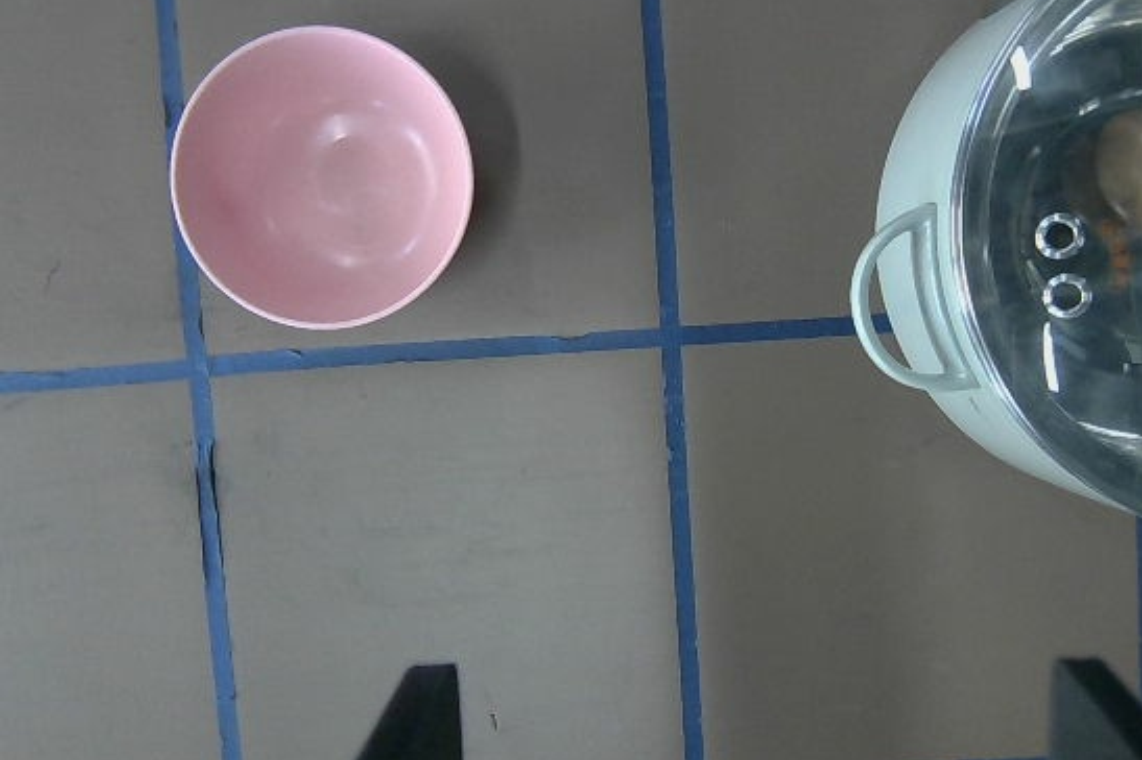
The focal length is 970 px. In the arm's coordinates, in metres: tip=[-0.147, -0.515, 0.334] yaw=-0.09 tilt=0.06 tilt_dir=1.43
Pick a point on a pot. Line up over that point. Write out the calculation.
Pot: at (1101, 251)
Spot straight below the gripper: (696, 420)
Offset right in the image: about 0.178 m
Offset up in the image: about 0.081 m
Image right, in the arm's axes = (cos(yaw), sin(yaw)) = (cos(-0.09), sin(-0.09)) = (0.996, -0.090)
Image up, in the arm's axes = (-sin(yaw), cos(yaw)) = (0.090, 0.996)
Move = offset right * image right + offset up * image up = 0.178 * (0.996, -0.090) + 0.081 * (0.090, 0.996) = (0.185, 0.065) m
New position = tip + move = (-0.147, -0.515) + (0.185, 0.065) = (0.038, -0.450) m
Distance to move = sqrt(0.185^2 + 0.065^2) = 0.196 m
Already lined up (within 0.02 m)? 0.196 >= 0.02, so no
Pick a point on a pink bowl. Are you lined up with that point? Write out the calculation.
Pink bowl: at (322, 165)
Spot straight below the gripper: (696, 420)
Offset right in the image: about -0.183 m
Offset up in the image: about 0.130 m
Image right, in the arm's axes = (cos(yaw), sin(yaw)) = (cos(-0.09), sin(-0.09)) = (0.996, -0.090)
Image up, in the arm's axes = (-sin(yaw), cos(yaw)) = (0.090, 0.996)
Move = offset right * image right + offset up * image up = -0.183 * (0.996, -0.090) + 0.130 * (0.090, 0.996) = (-0.171, 0.146) m
New position = tip + move = (-0.147, -0.515) + (-0.171, 0.146) = (-0.318, -0.369) m
Distance to move = sqrt((-0.171)^2 + 0.146^2) = 0.225 m
Lined up (within 0.02 m)? 0.225 >= 0.02, so no
